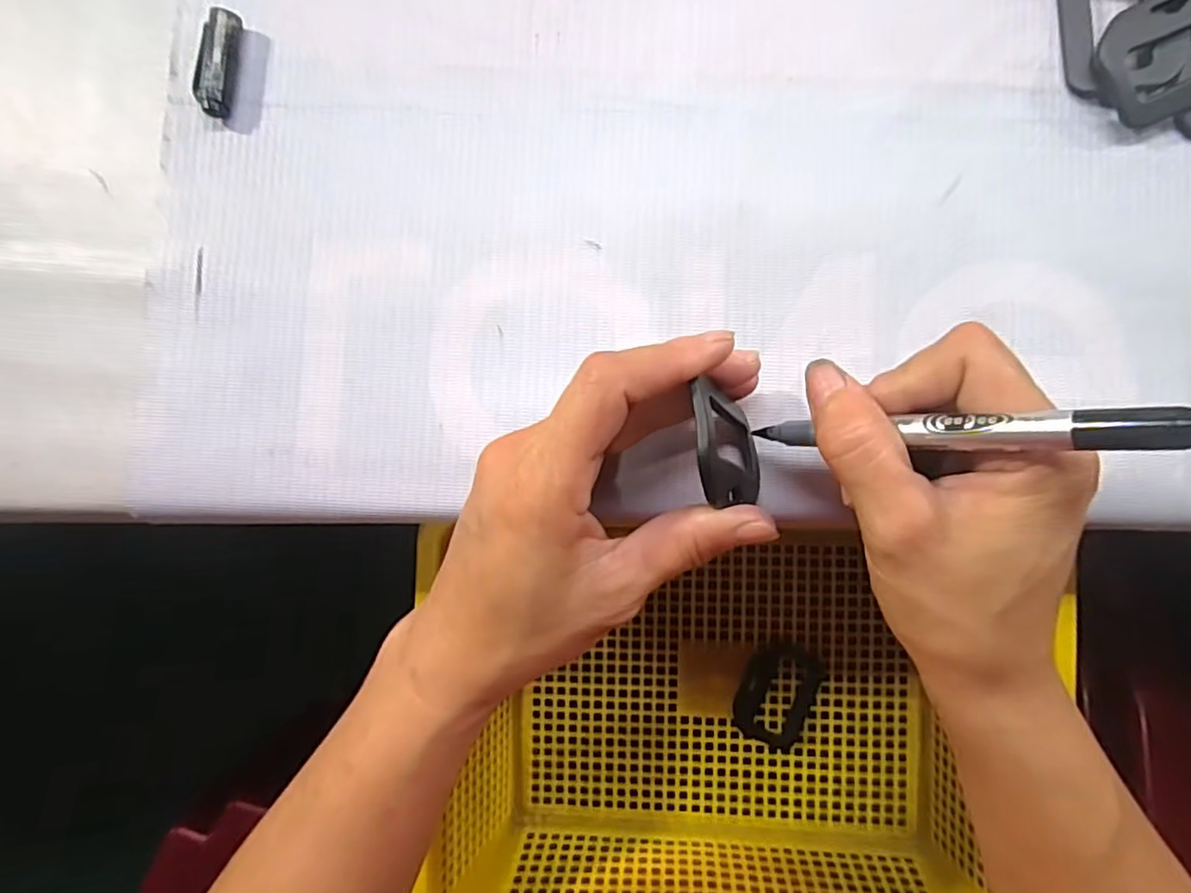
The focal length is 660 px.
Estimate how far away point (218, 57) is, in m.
0.253
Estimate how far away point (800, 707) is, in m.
0.402
